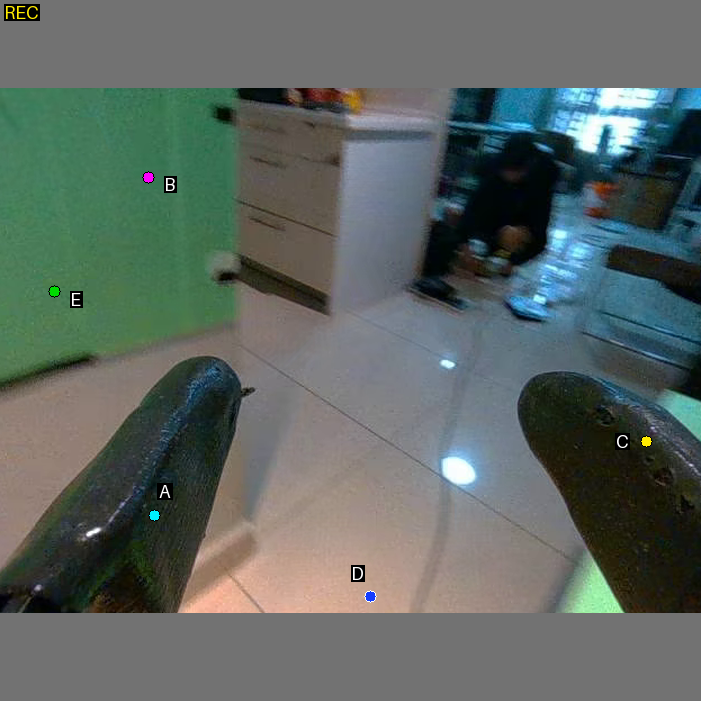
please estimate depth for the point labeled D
843mm
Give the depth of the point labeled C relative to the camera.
70mm
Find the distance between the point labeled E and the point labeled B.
155mm
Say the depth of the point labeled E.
464mm
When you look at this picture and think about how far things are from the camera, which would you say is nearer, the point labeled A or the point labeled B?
The point labeled A
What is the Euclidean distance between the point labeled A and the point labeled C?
74mm
